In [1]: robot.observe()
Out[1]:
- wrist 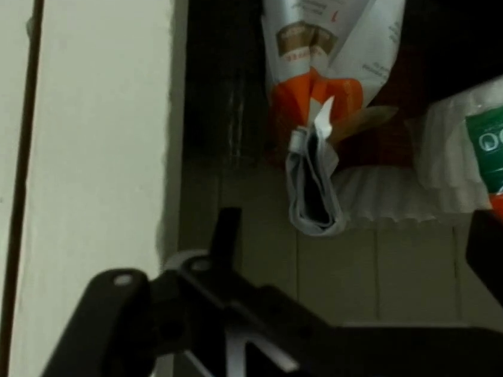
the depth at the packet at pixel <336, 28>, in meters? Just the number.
0.188
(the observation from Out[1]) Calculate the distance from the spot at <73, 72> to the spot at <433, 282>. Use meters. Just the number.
0.395
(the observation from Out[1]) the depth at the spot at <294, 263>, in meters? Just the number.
0.432
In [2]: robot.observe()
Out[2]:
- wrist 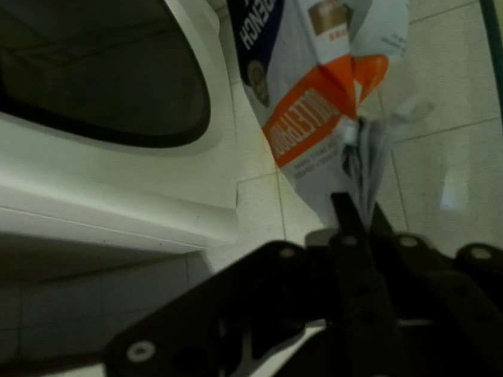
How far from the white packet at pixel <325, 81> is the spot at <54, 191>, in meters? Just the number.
0.132
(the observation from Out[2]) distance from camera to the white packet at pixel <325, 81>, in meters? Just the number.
0.142
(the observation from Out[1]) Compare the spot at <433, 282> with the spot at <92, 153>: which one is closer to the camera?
spot at <92, 153>
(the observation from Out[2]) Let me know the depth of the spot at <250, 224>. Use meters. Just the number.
0.423
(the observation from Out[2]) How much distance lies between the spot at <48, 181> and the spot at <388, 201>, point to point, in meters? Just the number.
0.273
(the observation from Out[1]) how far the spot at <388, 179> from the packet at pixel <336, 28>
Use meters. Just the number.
0.164
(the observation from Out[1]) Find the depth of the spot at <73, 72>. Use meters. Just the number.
0.149
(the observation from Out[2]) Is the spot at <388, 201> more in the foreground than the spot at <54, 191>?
no
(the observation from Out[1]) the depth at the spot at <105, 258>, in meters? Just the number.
0.139
